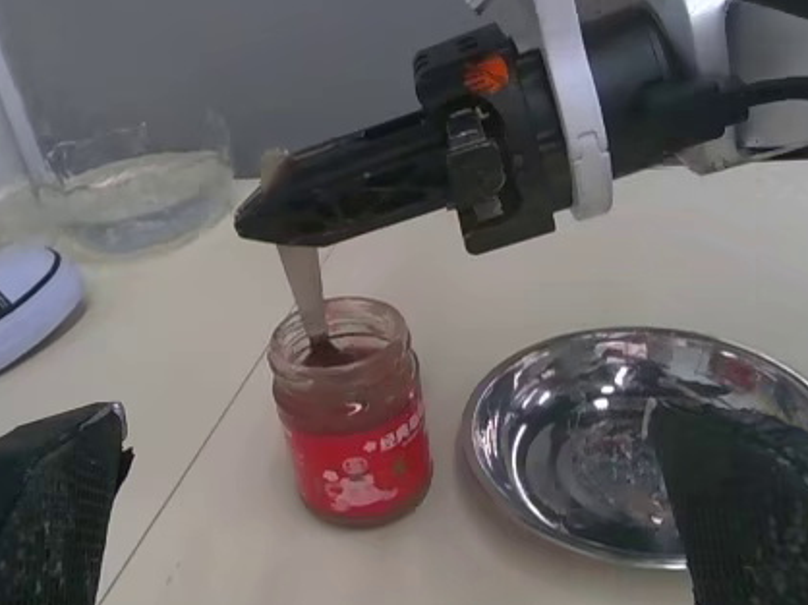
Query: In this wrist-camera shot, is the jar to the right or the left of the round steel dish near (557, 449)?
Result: left
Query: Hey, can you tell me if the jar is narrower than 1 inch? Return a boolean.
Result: false
